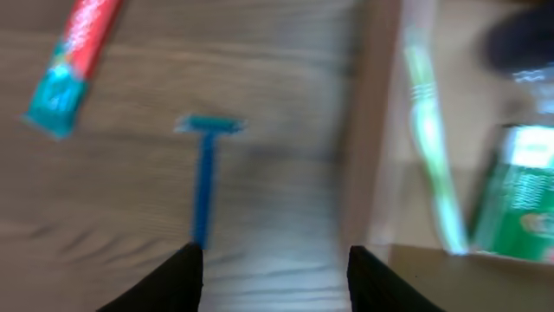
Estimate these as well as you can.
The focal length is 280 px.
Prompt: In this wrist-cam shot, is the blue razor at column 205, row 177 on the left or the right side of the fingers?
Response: left

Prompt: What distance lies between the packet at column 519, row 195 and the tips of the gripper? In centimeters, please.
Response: 17.7 centimeters

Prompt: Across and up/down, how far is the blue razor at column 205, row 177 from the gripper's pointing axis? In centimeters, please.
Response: 5.8 centimeters to the left, then 4.1 centimeters down

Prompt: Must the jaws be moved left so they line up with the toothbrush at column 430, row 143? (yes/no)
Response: no

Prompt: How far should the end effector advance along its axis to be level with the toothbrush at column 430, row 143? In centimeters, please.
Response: 11.7 centimeters

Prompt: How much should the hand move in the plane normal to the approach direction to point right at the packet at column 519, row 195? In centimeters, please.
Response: 15.6 centimeters to the right, then 2.8 centimeters down

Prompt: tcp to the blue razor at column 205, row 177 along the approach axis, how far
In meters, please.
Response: 0.124 meters

